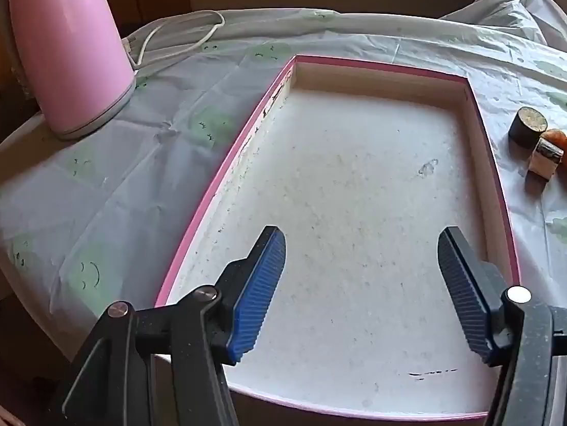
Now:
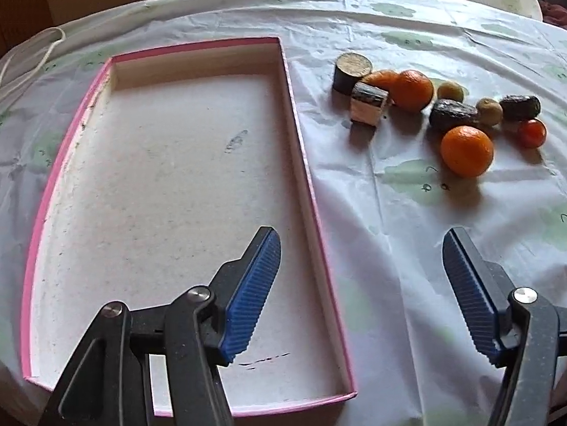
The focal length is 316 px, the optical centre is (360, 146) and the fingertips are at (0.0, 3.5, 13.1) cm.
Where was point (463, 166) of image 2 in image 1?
out of view
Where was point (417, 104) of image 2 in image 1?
out of view
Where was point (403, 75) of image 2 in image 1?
out of view
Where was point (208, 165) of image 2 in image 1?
[401, 184]
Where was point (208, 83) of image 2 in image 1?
[393, 106]
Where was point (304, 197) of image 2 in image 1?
[497, 233]
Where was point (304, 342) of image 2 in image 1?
[473, 361]
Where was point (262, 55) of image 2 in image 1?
[448, 92]
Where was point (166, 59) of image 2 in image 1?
[356, 72]
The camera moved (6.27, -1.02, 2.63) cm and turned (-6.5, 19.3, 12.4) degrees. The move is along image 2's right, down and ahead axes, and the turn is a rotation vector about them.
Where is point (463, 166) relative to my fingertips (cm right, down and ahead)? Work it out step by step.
In image 1: out of view, so can't triangulate
Depth by eye ≈ 22.0 cm
Right of the camera ≈ 7.4 cm
Down from the camera ≈ 1.4 cm
From the fingertips = (right, down, depth) - fingertips = (7.4, 1.4, 22.0) - (0.0, 3.5, 13.1) = (7.4, -2.1, 8.9) cm
Would the fingertips close on that exact spot? no
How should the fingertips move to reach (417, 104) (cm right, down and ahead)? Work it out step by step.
In image 1: out of view, so can't triangulate
Depth by eye ≈ 26.7 cm
Right of the camera = (x - centre x) * depth / focal length = (417 - 360) * 26.7 / 316 = 4.8 cm
Down from the camera = (y - centre y) * depth / focal length = (104 - 146) * 26.7 / 316 = -3.5 cm
From the fingertips = (right, down, depth) - fingertips = (4.8, -3.5, 26.7) - (0.0, 3.5, 13.1) = (4.8, -7.0, 13.6) cm
Would the fingertips close on that exact spot? no
